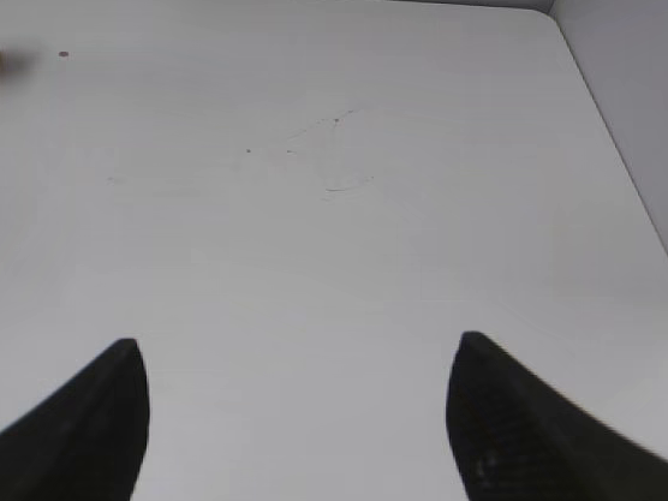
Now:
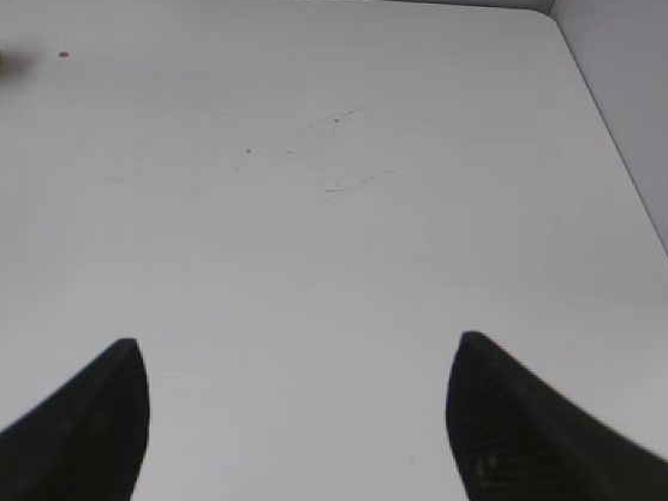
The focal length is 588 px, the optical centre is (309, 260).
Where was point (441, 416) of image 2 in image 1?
[441, 416]
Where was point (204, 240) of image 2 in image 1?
[204, 240]
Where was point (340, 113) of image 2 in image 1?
[340, 113]
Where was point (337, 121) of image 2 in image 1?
[336, 121]
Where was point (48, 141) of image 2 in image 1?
[48, 140]
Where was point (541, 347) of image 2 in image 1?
[540, 348]
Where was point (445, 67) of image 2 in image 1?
[445, 67]
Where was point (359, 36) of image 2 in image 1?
[359, 36]
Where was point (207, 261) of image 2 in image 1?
[206, 261]
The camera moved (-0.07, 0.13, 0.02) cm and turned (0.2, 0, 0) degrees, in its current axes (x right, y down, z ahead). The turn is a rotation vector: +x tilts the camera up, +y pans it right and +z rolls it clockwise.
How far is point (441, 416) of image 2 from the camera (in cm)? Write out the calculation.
Same point in image 1: (441, 416)
Lens distortion: small
With the camera's turn undone = (441, 416) rotated by (-0.2, 0, 0) degrees = (441, 418)
Parallax in y = 418 - 416 = 2 px, too small to triangulate
Depth ≈ 34.1 cm
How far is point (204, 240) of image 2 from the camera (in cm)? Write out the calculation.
Same point in image 1: (204, 240)
Lens distortion: small
With the camera's turn undone = (204, 240) rotated by (-0.2, 0, 0) degrees = (204, 242)
Parallax in y = 242 - 240 = 2 px, too small to triangulate
Depth ≈ 41.2 cm
